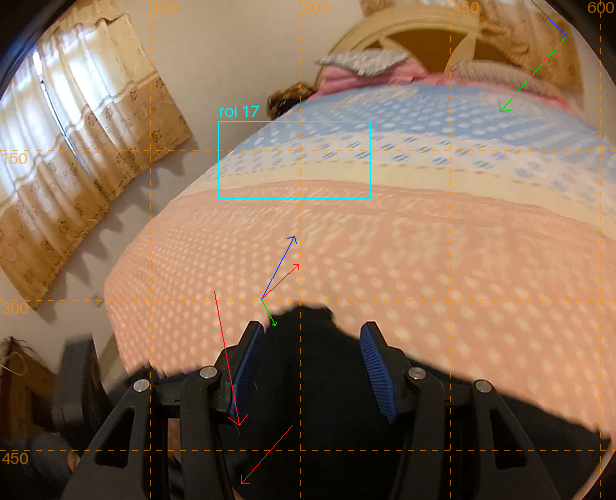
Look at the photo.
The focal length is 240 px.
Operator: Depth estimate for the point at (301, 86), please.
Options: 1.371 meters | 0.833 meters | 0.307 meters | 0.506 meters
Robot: 1.371 meters
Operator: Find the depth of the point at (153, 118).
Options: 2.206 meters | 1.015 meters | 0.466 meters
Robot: 1.015 meters
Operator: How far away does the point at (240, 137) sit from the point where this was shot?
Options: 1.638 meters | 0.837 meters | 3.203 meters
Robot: 1.638 meters
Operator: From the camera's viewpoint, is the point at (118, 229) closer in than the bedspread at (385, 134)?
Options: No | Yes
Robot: No
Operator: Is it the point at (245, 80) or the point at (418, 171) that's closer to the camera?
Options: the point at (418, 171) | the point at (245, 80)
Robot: the point at (418, 171)
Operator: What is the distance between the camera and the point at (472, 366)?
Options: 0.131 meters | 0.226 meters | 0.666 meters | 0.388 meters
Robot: 0.131 meters
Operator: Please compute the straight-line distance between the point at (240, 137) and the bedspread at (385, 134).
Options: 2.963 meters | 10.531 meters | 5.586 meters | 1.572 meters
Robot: 1.572 meters
